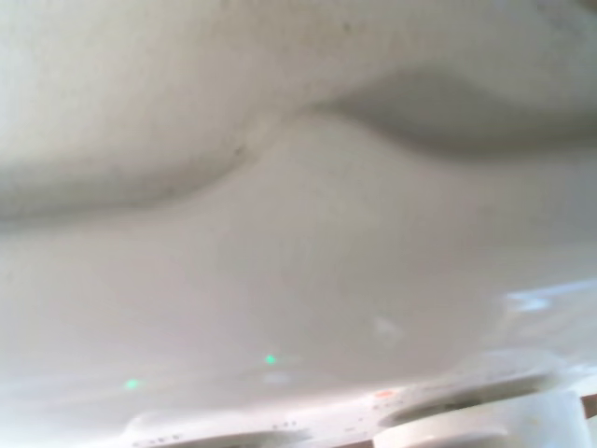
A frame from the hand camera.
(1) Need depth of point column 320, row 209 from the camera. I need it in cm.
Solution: Looks like 7.5 centimeters.
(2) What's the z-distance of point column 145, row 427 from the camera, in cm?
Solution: 9.4 centimeters from the camera.
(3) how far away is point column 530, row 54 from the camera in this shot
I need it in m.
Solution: About 0.090 meters from the camera.
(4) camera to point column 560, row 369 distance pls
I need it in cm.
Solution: About 11.3 centimeters from the camera.
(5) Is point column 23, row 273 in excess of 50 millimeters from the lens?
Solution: Yes.
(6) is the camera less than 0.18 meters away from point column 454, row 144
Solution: Yes.
